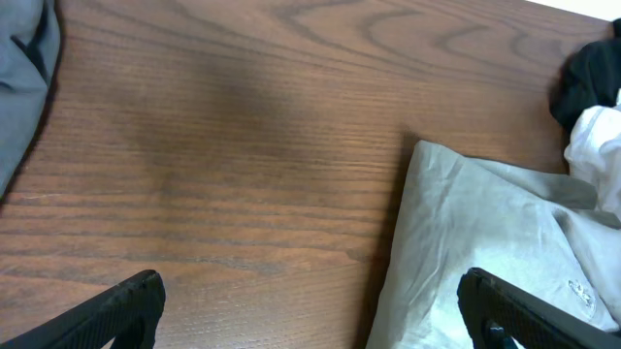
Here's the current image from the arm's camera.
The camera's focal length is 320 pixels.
How far does the darker grey garment seen at 29,24 sit from the gripper fingertips?
A. 85.9 cm B. 27.0 cm C. 153.3 cm D. 48.1 cm
B.
How far does the white garment seen at 488,212 sit from the gripper fingertips?
A. 57.7 cm B. 11.2 cm C. 19.3 cm D. 33.4 cm
C.
